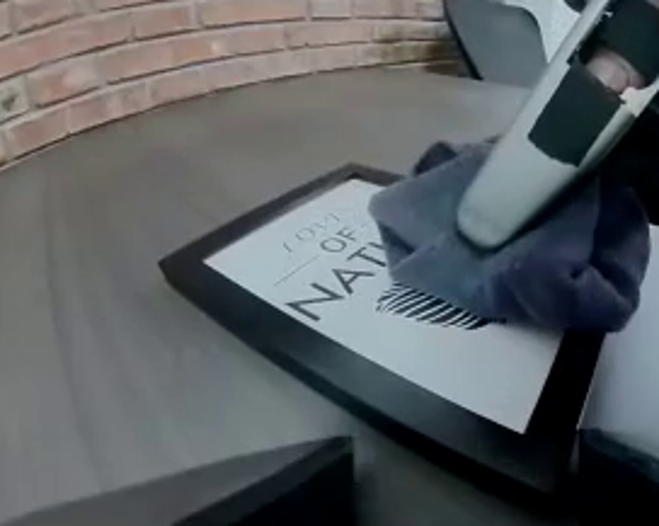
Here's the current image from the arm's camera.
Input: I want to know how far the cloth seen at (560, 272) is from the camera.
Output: 11.2 centimetres
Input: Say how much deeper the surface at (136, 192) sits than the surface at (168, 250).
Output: 9.3 centimetres
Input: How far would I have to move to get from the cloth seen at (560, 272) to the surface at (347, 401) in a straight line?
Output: 8.9 centimetres
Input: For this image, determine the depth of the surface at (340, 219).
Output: 22.3 centimetres
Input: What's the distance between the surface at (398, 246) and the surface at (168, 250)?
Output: 15.2 centimetres
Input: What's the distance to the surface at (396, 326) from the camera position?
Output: 14.6 centimetres
